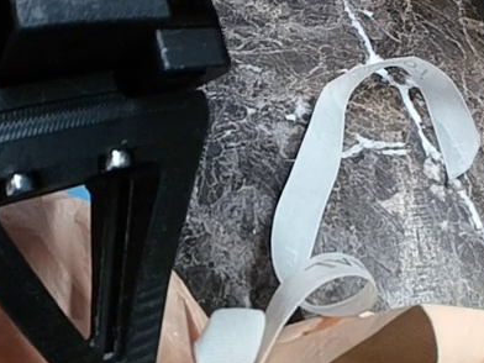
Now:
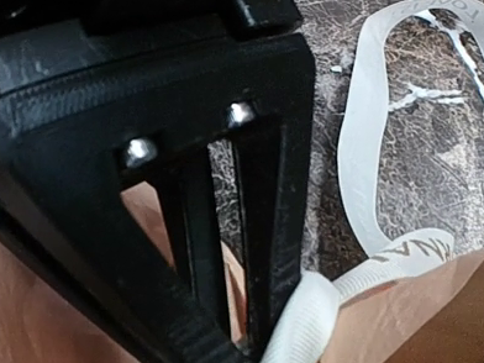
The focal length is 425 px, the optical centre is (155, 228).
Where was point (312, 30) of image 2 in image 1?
[271, 78]
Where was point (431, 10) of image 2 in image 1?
[386, 68]
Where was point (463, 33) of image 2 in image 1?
[412, 89]
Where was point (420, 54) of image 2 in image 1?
[369, 107]
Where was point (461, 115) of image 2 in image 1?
[402, 166]
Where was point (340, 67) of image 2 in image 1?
[294, 116]
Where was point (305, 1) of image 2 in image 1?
[267, 50]
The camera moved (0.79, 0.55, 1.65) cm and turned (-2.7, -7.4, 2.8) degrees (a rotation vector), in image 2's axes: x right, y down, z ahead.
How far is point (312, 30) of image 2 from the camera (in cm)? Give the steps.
In image 1: (271, 78)
Lens distortion: too large to triangulate
Estimated depth ~ 21.9 cm
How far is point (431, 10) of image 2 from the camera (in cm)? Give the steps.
In image 1: (386, 68)
Lens distortion: too large to triangulate
Estimated depth ~ 19.3 cm
